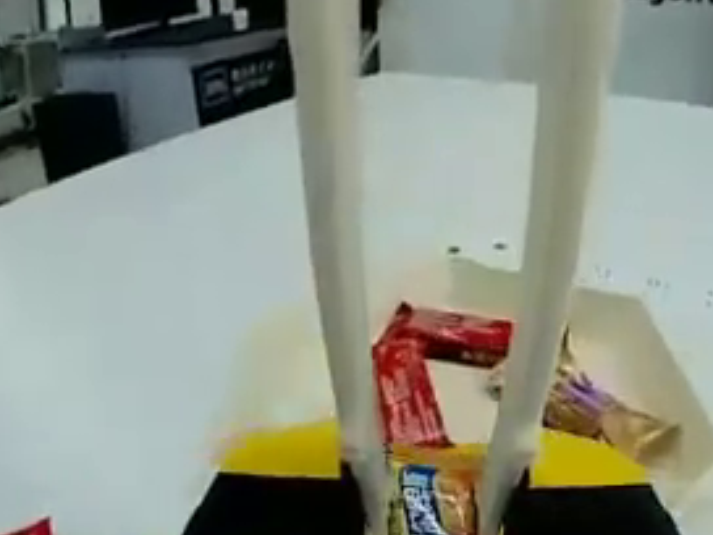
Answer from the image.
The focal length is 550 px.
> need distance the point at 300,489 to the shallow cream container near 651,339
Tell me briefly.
0.217 m
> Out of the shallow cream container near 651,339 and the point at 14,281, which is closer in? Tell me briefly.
The shallow cream container near 651,339, it seems.
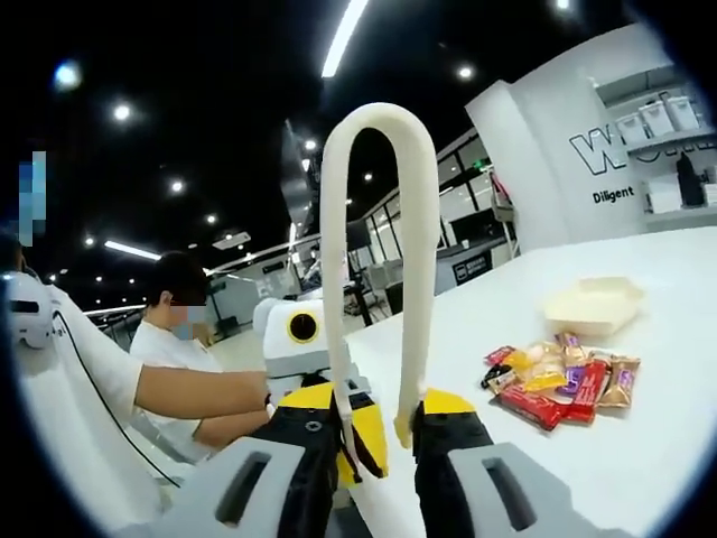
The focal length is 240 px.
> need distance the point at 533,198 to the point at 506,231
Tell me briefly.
0.530 m
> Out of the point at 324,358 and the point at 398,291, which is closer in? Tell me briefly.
The point at 324,358, it seems.
